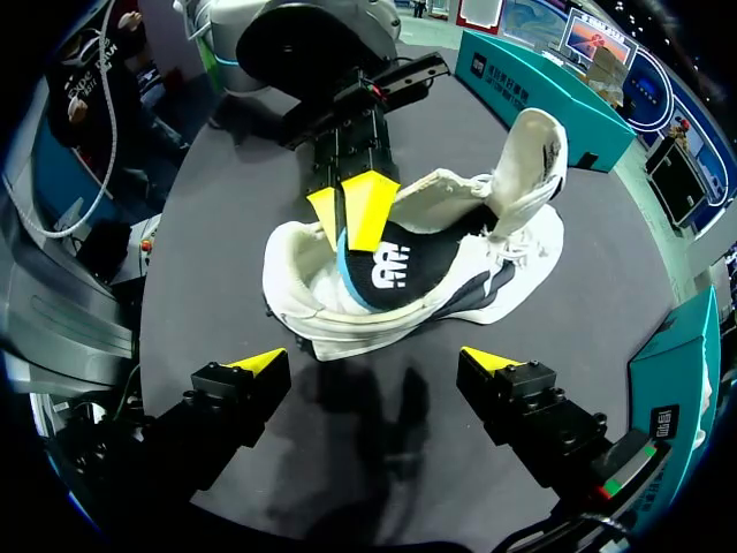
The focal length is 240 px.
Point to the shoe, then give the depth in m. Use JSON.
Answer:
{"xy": [380, 332], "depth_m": 0.143}

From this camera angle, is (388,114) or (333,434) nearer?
(333,434)

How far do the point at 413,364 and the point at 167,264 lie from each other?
31.3 cm

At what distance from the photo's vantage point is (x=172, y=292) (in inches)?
8.46

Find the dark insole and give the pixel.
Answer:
(392, 271)

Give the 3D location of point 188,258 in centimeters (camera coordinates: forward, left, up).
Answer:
(23.4, 22.5, 0.8)

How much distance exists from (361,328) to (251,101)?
53.2 cm

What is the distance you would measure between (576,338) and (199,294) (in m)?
0.427

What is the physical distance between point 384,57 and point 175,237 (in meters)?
0.318

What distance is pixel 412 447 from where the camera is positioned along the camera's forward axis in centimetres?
16.3

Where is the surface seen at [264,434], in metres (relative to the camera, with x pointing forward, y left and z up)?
(0.162, 0.098, -0.151)

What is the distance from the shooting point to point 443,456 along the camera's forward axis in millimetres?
158

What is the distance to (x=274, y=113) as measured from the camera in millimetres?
360

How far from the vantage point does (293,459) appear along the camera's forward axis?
0.506 ft

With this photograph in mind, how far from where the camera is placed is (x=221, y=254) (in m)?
0.237

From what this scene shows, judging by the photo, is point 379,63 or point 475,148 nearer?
point 379,63

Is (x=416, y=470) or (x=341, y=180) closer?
(x=341, y=180)

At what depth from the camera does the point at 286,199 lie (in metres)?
0.268

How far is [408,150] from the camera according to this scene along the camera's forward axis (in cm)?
31.0
